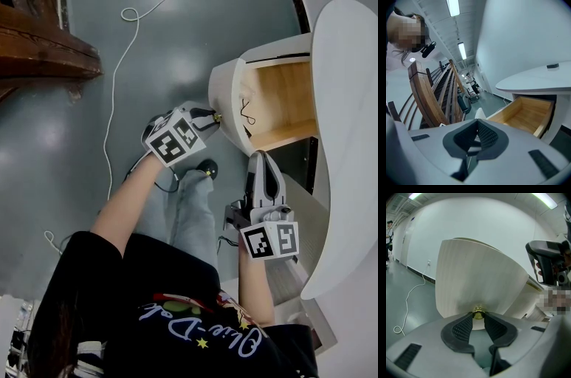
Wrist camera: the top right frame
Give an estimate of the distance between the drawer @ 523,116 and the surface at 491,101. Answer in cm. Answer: About 180.5 cm
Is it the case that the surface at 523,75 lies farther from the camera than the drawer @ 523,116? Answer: Yes
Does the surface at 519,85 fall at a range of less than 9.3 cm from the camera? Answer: No
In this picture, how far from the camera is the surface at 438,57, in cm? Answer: About 401.3 cm
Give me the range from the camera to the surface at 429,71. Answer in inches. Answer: About 86.0 in
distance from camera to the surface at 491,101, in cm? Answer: About 205.4 cm
